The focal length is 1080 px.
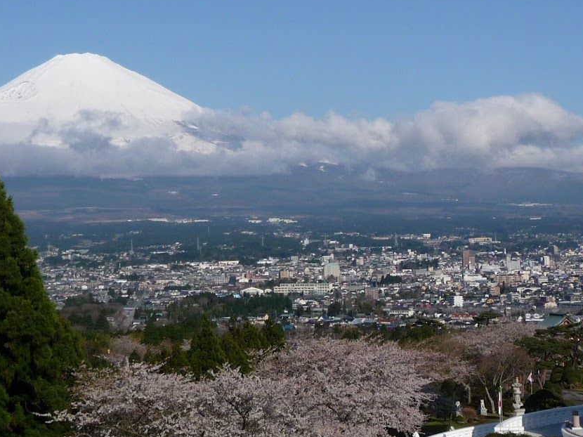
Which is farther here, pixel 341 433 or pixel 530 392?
pixel 530 392

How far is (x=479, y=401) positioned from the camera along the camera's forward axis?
45527 millimetres

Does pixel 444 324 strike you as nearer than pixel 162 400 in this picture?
No

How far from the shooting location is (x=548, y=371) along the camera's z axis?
49.4 m

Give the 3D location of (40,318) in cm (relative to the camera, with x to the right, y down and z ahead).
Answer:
(-587, 233, 2598)

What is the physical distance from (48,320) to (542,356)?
25888mm

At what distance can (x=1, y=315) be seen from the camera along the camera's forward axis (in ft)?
85.0

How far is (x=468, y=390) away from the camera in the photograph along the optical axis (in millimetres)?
42704

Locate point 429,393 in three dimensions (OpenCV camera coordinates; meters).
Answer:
(4.83, 6.10, 37.90)

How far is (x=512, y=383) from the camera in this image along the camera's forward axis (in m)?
44.4

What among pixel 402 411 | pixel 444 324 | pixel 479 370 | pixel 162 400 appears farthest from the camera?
pixel 444 324

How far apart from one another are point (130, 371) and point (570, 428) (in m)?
10.3

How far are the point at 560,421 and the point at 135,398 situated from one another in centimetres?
1091

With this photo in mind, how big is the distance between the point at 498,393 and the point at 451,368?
2616 mm

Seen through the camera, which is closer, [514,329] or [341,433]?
[341,433]

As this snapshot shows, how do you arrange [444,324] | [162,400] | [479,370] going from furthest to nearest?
[444,324], [479,370], [162,400]

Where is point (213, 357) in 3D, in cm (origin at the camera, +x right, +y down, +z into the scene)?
(-222, 397, 3143)

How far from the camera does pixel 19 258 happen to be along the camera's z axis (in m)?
26.9

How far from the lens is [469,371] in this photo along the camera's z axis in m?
42.0

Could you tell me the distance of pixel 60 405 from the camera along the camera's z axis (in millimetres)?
26206

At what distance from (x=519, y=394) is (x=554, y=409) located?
9251 mm

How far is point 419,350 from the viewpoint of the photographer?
43.7 meters

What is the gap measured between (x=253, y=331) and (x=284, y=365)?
4.59 meters
